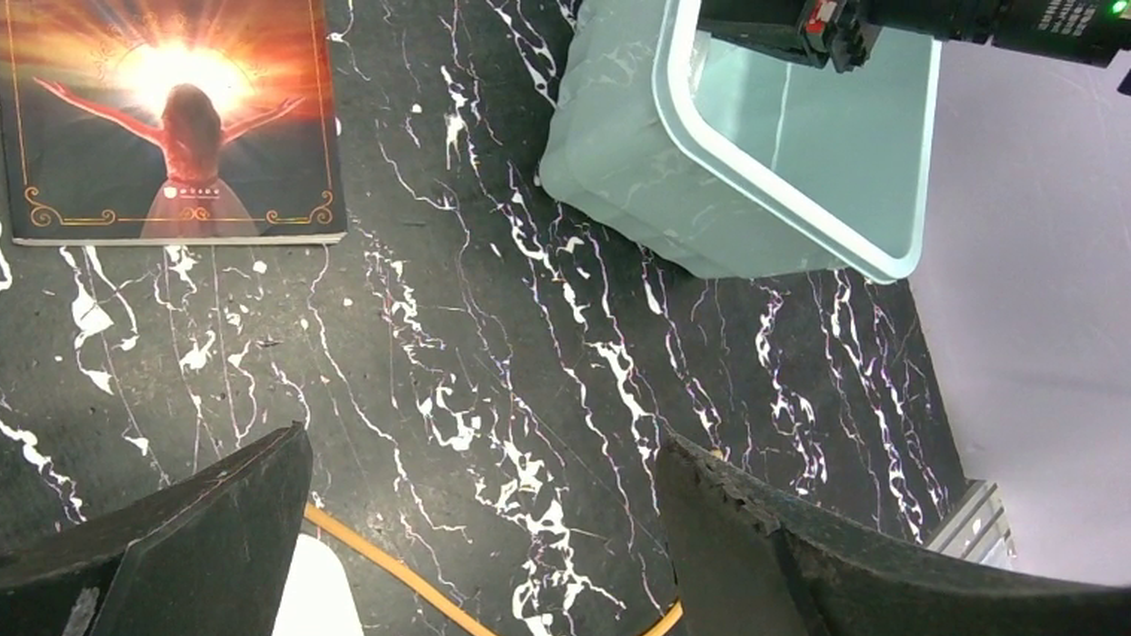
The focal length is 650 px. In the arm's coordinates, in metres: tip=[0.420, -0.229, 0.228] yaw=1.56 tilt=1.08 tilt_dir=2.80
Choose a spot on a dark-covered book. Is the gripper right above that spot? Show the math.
Dark-covered book: at (167, 93)
Going straight down, the gripper lands at: (271, 437)
Offset right in the picture: about -0.058 m
Offset up in the picture: about 0.161 m
Picture right, in the arm's axes = (cos(yaw), sin(yaw)) = (cos(1.56), sin(1.56)) = (0.011, 1.000)
Picture up, in the arm's axes = (-sin(yaw), cos(yaw)) = (-1.000, 0.011)
Move = offset right * picture right + offset up * picture up = -0.058 * (0.011, 1.000) + 0.161 * (-1.000, 0.011) = (-0.162, -0.056) m
Goal = tip + move = (0.420, -0.229) + (-0.162, -0.056) = (0.258, -0.285) m
Distance to move = sqrt((-0.162)^2 + (-0.056)^2) = 0.171 m
Lined up (within 0.02 m)? 0.171 >= 0.02, so no
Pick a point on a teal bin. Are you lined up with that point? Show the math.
Teal bin: at (681, 130)
Going straight down, the gripper lands at: (271, 437)
Offset right in the picture: about 0.141 m
Offset up in the picture: about 0.137 m
Picture right, in the arm's axes = (cos(yaw), sin(yaw)) = (cos(1.56), sin(1.56)) = (0.011, 1.000)
Picture up, in the arm's axes = (-sin(yaw), cos(yaw)) = (-1.000, 0.011)
Move = offset right * picture right + offset up * picture up = 0.141 * (0.011, 1.000) + 0.137 * (-1.000, 0.011) = (-0.135, 0.143) m
Goal = tip + move = (0.420, -0.229) + (-0.135, 0.143) = (0.285, -0.086) m
Distance to move = sqrt((-0.135)^2 + 0.143^2) = 0.197 m
Lined up (within 0.02 m)? 0.197 >= 0.02, so no
